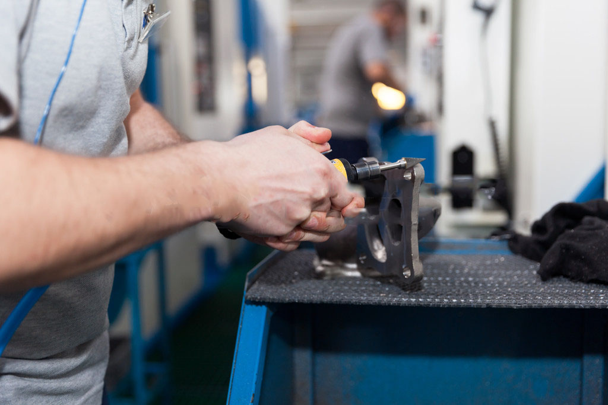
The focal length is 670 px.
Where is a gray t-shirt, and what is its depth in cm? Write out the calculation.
Pixel: (351, 77)
Edges: (340, 136), (363, 15)
Apparent span = sqrt((363 - 340)^2 + (136 - 15)^2) = 123 px
Real span: about 49.4 cm
Depth = focal length * real span / apparent span = 670 * 49.4 / 123 = 269.1 cm
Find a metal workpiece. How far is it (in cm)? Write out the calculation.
Pixel: (383, 227)
Edges: (350, 276), (421, 159)
Apparent span = sqrt((421 - 350)^2 + (276 - 159)^2) = 137 px
Real span: about 16.7 cm
Depth = focal length * real span / apparent span = 670 * 16.7 / 137 = 81.7 cm
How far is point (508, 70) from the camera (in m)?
1.401
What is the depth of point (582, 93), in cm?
112.8
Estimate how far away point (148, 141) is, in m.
0.817
